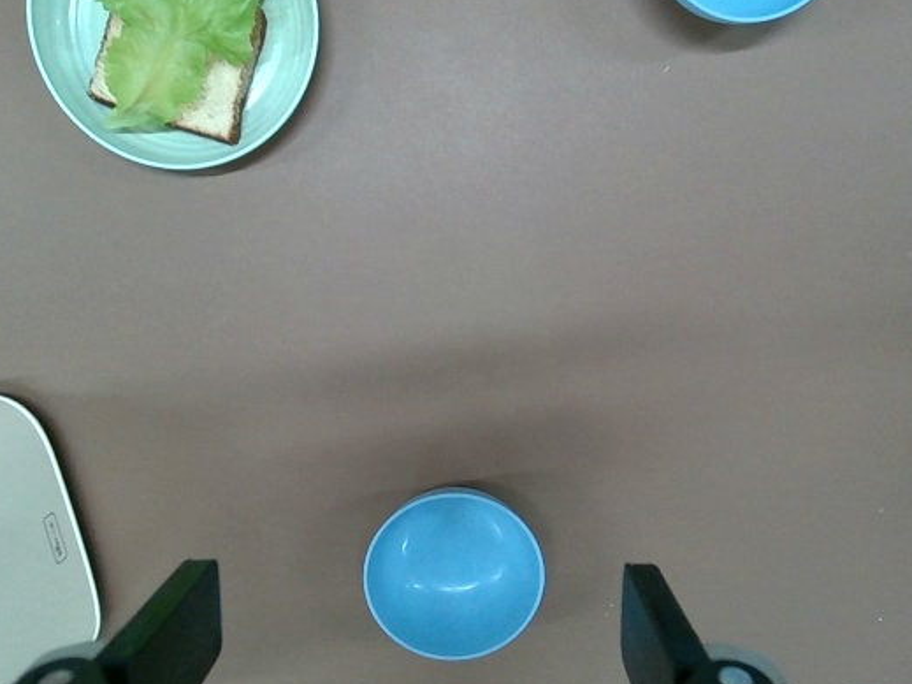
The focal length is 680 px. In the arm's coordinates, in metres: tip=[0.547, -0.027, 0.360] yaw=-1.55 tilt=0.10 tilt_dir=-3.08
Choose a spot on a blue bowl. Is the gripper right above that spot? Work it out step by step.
Blue bowl: pixel (452, 567)
Going straight down, the gripper lands at: (451, 315)
Error right in the picture ≈ -0.005 m
Error up in the picture ≈ -0.202 m
Picture right, in the arm's axes = (cos(yaw), sin(yaw)) = (cos(-1.55), sin(-1.55)) = (0.021, -1.000)
Picture up, in the arm's axes = (-sin(yaw), cos(yaw)) = (1.000, 0.021)
Move = error right * picture right + error up * picture up = -0.005 * (0.021, -1.000) + (-0.202) * (1.000, 0.021) = (-0.202, 0.001) m
Target = tip + move = (0.547, -0.027) + (-0.202, 0.001) = (0.345, -0.026) m
Distance to move = sqrt((-0.202)^2 + 0.001^2) = 0.202 m
Lined up (within 0.02 m)? 0.202 >= 0.02, so no
